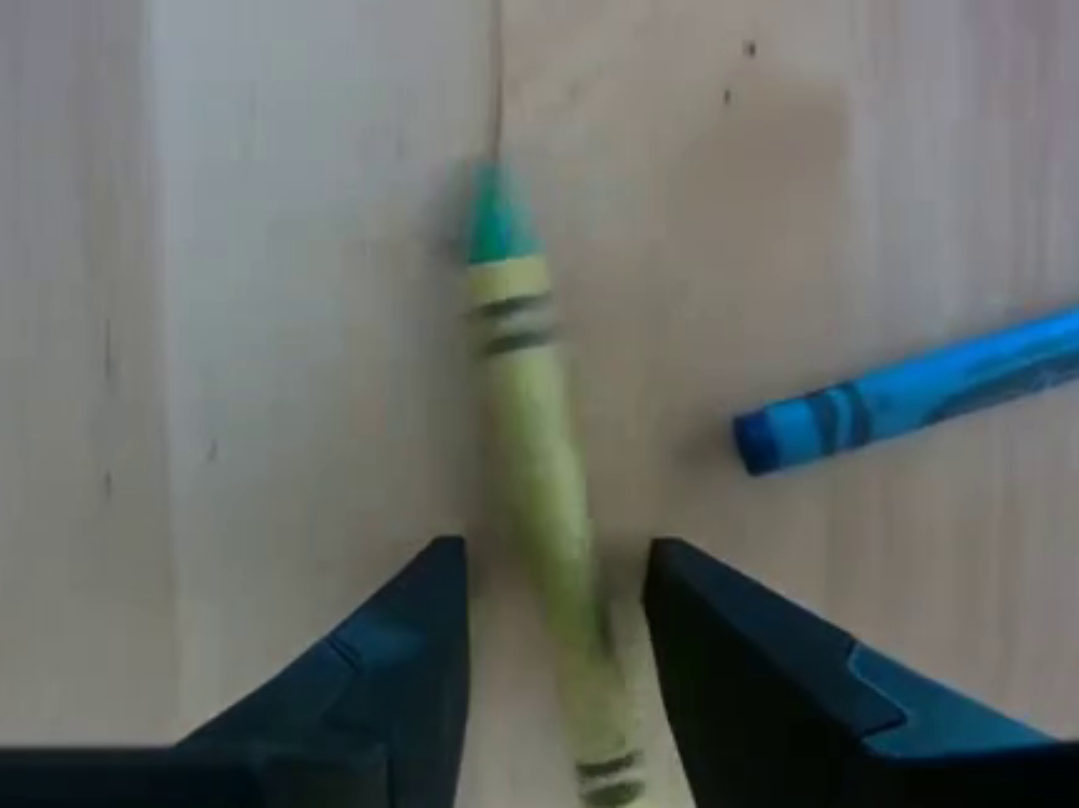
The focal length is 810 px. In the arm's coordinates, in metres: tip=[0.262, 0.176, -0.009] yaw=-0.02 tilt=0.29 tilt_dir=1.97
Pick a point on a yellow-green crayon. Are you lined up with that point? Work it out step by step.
Yellow-green crayon: at (544, 522)
Spot straight below the gripper: (579, 586)
Gap right in the image: about -0.004 m
Gap up in the image: about 0.009 m
Image right, in the arm's axes = (cos(yaw), sin(yaw)) = (cos(-0.02), sin(-0.02)) = (1.000, -0.020)
Image up, in the arm's axes = (-sin(yaw), cos(yaw)) = (0.020, 1.000)
Move = gap right * image right + gap up * image up = -0.004 * (1.000, -0.020) + 0.009 * (0.020, 1.000) = (-0.004, 0.009) m
New position = tip + move = (0.262, 0.176) + (-0.004, 0.009) = (0.258, 0.185) m
Distance to move = sqrt((-0.004)^2 + 0.009^2) = 0.010 m
Lined up (within 0.02 m)? 0.010 < 0.02, so yes
